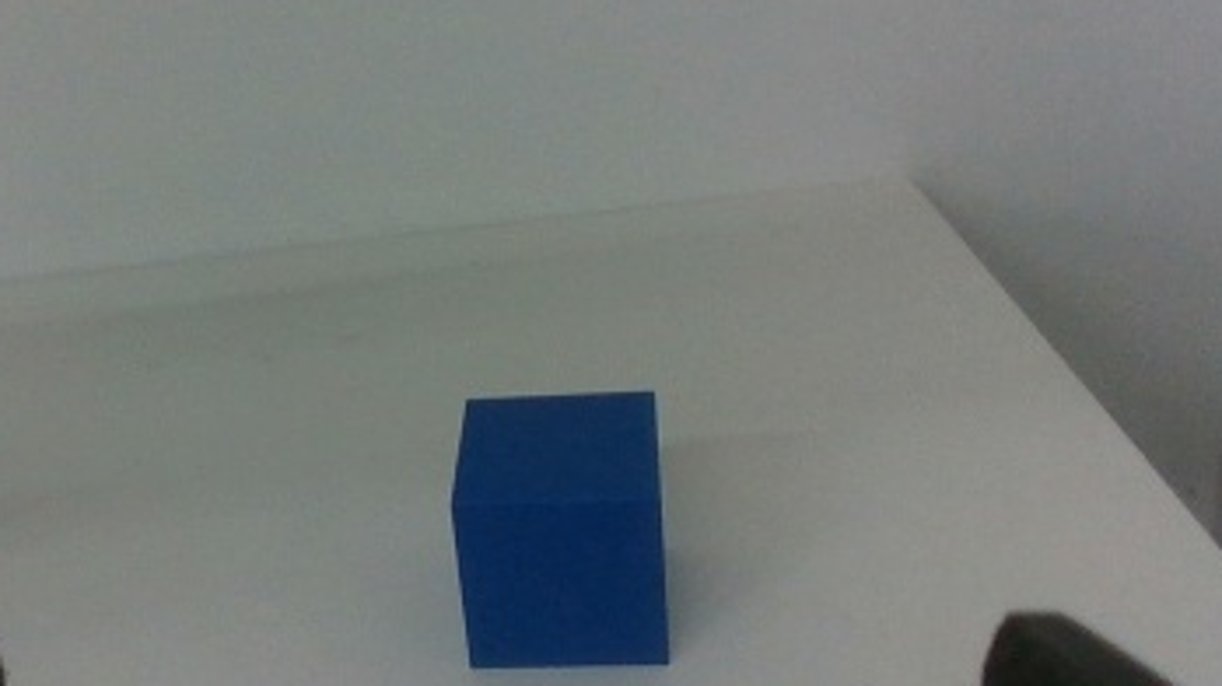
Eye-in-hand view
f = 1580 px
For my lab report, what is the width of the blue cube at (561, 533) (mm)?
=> 48 millimetres
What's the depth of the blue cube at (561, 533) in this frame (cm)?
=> 37.0 centimetres
